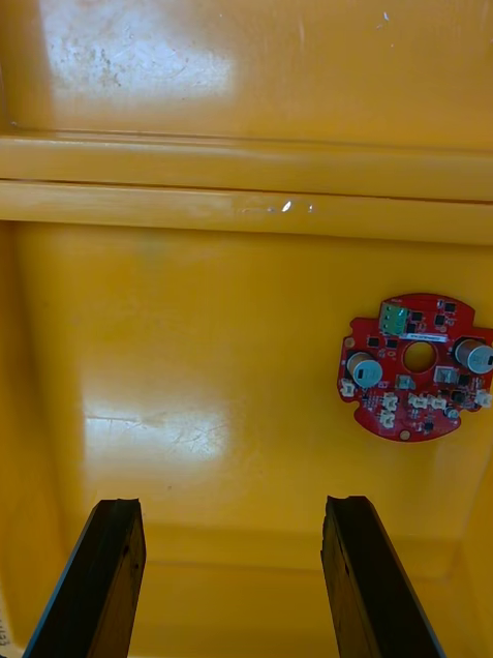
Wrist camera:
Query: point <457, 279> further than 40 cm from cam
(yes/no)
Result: No
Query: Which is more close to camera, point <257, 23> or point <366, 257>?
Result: Point <257, 23>
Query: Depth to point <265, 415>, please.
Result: Approximately 26.5 cm
